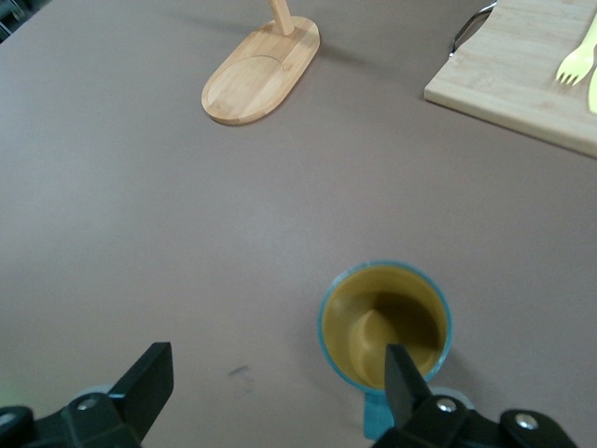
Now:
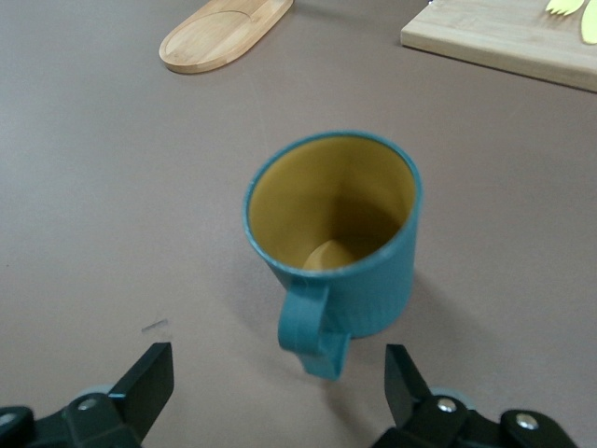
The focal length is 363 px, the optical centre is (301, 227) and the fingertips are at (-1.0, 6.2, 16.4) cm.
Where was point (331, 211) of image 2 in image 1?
[375, 295]
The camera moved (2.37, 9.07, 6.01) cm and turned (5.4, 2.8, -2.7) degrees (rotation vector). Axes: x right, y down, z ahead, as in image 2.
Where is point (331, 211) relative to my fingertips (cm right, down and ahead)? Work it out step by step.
Match in image 1: (375, 295)
Lens distortion: small
Without the rotation = (375, 295) rotated by (-5.4, -2.8, 2.7) degrees = (354, 333)
Parallax in y = 333 - 211 = 122 px
Pixels from centre = 333 - 227 = 106 px
Depth = (focal length · move down - pixels from centre · move ahead) / parallax = (363 · 9.07 - 106 · 6.01) / 122 = (3292.41 - 637.06) / 122 = 2655.35 / 122 = 21.8 cm
Right of the camera = (x - centre x) · depth / focal length = (331 - 301) · 21.8 / 363 = 1.8 cm
Down from the camera = (y - centre y) · depth / focal length = (211 - 227) · 21.8 / 363 = -1.0 cm
Offset = (right, down, depth) - fingertips = (1.8, -1.0, 21.8) - (-1.0, 6.2, 16.4) = (2.8, -7.2, 5.4) cm
Between the fingers? no
